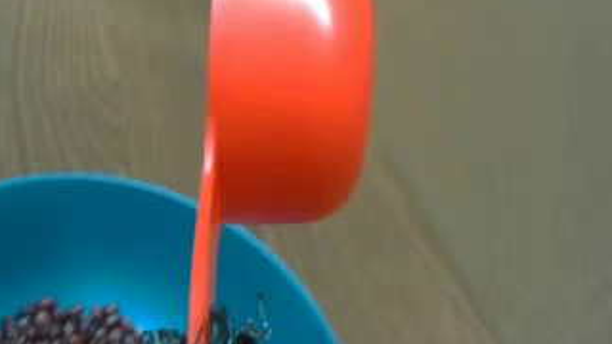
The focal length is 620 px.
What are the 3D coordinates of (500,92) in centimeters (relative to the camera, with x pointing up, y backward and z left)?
(6.1, -49.2, -14.5)

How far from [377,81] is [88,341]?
44.2cm

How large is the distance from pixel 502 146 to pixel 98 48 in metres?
0.337

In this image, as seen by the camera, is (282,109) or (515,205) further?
(515,205)

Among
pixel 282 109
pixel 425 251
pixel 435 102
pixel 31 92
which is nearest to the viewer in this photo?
pixel 282 109

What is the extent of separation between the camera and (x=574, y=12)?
1.465 feet

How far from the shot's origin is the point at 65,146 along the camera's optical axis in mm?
407

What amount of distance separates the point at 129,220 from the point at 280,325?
77 millimetres

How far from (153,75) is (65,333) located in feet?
1.030

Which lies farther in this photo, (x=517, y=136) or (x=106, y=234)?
(x=517, y=136)

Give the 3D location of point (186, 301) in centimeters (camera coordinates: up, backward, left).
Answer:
(-5.7, -27.6, 5.4)

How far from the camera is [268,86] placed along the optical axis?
0.332 feet

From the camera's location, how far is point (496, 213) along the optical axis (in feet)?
1.571

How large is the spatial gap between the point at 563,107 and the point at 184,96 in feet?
0.943

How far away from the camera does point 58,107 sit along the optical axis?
1.417 ft

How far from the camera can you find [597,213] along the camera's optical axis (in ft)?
1.350

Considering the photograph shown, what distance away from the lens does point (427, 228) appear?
0.533m

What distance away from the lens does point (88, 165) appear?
404 mm

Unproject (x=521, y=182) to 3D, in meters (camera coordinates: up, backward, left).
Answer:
(-0.007, -0.464, -0.150)

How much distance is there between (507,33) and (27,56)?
375mm

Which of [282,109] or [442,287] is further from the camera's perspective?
[442,287]

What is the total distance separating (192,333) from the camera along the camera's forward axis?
3.33 inches

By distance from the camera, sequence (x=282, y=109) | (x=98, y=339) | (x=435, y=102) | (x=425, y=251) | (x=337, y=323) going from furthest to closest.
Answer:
(x=435, y=102) > (x=425, y=251) > (x=337, y=323) > (x=98, y=339) > (x=282, y=109)
